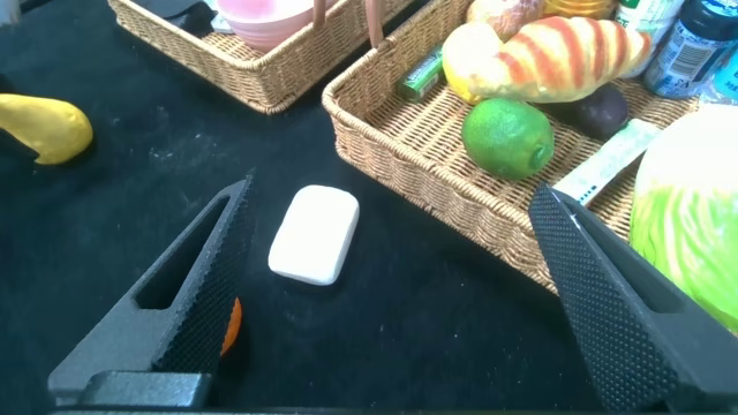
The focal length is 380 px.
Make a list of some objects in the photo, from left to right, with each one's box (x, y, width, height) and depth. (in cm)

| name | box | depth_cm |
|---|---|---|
| yellow squash | [0, 93, 93, 72] | 40.1 |
| wicker basket | [108, 0, 305, 114] | 40.0 |
| white soap bar | [269, 186, 90, 100] | 31.4 |
| wicker basket | [323, 0, 373, 292] | 37.6 |
| yellow lemon | [443, 22, 60, 83] | 35.6 |
| green lime | [461, 98, 94, 82] | 29.0 |
| bread loaf | [469, 16, 181, 87] | 29.2 |
| purple eggplant | [540, 84, 88, 57] | 32.6 |
| green cabbage | [630, 106, 108, 225] | 23.1 |
| blue bottle | [643, 0, 95, 99] | 31.1 |

